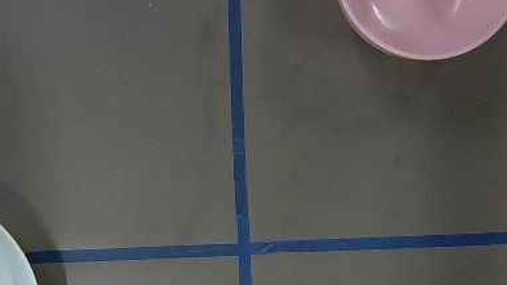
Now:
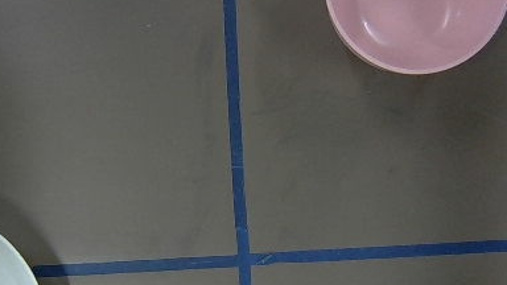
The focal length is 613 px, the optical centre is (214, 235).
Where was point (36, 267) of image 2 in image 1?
[31, 253]
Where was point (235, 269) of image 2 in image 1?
[235, 258]
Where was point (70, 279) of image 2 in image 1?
[66, 265]
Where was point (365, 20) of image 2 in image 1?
[373, 3]
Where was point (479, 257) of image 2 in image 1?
[484, 250]
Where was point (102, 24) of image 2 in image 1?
[101, 2]
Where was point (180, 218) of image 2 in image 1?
[179, 205]
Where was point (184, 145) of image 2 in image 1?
[184, 130]
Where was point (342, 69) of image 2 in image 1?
[349, 54]
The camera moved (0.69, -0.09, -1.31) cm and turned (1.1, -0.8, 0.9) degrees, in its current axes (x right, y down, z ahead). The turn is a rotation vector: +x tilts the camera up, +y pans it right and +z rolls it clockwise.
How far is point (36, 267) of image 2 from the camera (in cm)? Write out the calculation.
In image 1: (31, 253)
Lens distortion: small
With the camera's turn undone = (31, 253) rotated by (-1.1, 0.8, -0.9) degrees = (41, 267)
Disparity in x = 41 - 36 = 5 px, too small to triangulate
Depth by eye ~ 50.8 cm
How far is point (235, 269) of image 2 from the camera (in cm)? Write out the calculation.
In image 1: (235, 258)
Lens distortion: small
With the camera's turn undone = (235, 258) rotated by (-1.1, 0.8, -0.9) degrees = (244, 269)
Disparity in x = 244 - 235 = 9 px, too small to triangulate
Depth by eye ~ 50.8 cm
